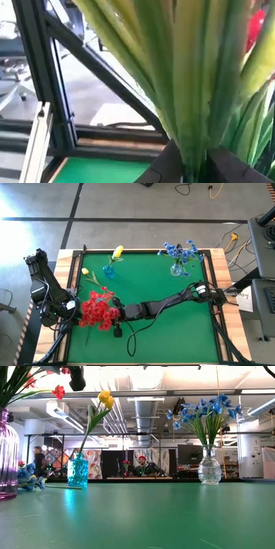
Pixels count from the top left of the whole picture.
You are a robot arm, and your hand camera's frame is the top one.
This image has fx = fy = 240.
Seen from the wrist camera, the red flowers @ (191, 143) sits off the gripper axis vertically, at 12 mm up.
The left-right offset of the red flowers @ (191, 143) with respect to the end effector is 4 mm to the left.
